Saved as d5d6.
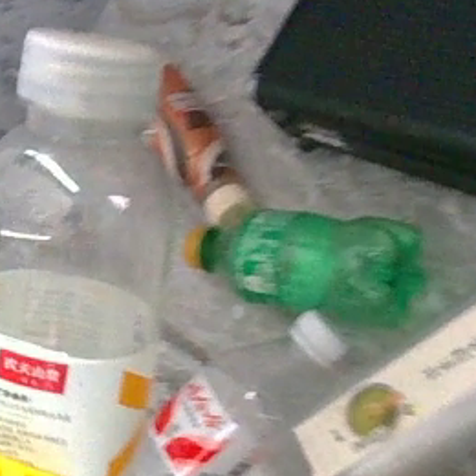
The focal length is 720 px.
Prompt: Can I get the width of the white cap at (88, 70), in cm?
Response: 2.4

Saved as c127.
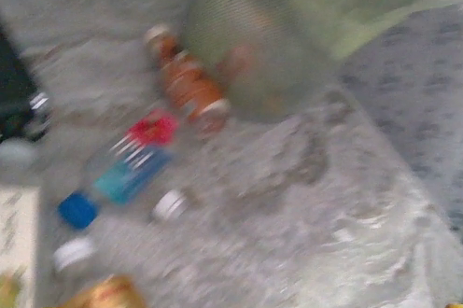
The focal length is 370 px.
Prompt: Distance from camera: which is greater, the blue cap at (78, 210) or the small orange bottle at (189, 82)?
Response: small orange bottle

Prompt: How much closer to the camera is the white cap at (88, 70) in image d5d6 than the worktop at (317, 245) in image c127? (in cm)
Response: 28.9

